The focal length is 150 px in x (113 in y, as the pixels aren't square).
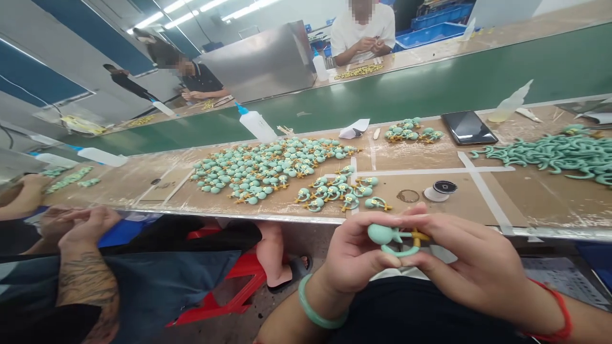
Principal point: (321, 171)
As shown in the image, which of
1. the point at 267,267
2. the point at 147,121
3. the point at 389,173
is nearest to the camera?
the point at 389,173

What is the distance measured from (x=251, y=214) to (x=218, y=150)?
50.4 centimetres

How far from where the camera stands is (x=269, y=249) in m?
0.675

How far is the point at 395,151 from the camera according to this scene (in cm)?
42.0

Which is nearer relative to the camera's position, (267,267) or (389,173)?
(389,173)

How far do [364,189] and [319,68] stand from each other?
3.595ft

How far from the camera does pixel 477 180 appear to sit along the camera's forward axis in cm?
31.0

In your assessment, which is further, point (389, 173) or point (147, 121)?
point (147, 121)

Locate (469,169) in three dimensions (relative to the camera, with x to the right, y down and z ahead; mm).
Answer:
(320, -6, 328)

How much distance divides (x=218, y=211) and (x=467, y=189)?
2.052ft

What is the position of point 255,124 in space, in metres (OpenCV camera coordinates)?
(-0.228, -0.213, 0.520)

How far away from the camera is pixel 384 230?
0.133 meters

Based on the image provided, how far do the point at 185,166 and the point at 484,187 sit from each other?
1.021 meters

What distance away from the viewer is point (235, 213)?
0.423 meters

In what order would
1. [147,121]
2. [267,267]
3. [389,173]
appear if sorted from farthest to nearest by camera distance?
[147,121] → [267,267] → [389,173]

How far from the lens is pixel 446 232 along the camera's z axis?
12.5cm

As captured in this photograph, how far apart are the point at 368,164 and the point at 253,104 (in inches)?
45.87

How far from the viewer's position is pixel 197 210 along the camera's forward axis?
47.6cm

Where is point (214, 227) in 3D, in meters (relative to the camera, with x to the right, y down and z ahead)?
(-0.653, 0.447, 0.917)

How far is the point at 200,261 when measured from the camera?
0.499 meters

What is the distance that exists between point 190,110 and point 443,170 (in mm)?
2091

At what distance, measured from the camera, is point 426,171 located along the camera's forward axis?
354 mm
